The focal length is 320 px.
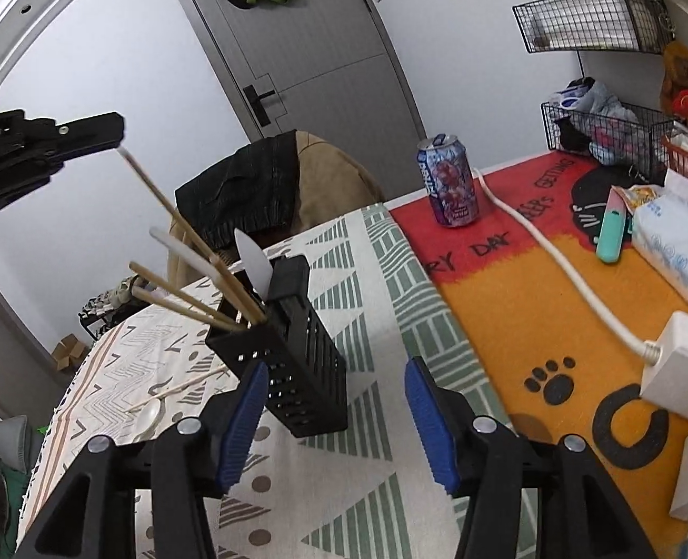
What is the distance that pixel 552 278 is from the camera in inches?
10.86

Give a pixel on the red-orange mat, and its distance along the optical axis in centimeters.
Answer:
(508, 288), 29.2 centimeters

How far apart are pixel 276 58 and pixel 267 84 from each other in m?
0.149

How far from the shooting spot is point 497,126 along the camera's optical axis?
2.983 ft

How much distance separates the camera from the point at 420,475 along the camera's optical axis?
0.594 ft

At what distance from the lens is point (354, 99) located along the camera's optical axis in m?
1.509

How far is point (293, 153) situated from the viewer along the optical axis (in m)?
0.632

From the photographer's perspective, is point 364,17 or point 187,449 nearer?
point 187,449

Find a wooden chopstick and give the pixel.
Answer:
[177,215]

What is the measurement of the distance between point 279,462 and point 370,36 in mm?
1795

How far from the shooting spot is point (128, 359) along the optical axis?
45.6 cm

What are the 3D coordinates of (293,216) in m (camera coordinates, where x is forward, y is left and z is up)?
(0.627, 0.099, 0.124)

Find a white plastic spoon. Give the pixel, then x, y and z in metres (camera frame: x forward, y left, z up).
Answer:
(150,412), at (0.320, 0.235, -0.163)

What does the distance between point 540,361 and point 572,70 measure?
65.7 cm

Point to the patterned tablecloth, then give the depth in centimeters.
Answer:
[377,509], 17.2 centimeters

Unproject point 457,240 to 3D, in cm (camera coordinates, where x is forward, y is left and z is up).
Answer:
(39.0, -14.3, 4.9)

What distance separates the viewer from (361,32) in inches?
51.60

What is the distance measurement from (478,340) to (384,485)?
0.477 feet

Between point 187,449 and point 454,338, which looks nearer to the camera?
point 187,449

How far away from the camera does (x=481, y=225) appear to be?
15.55 inches
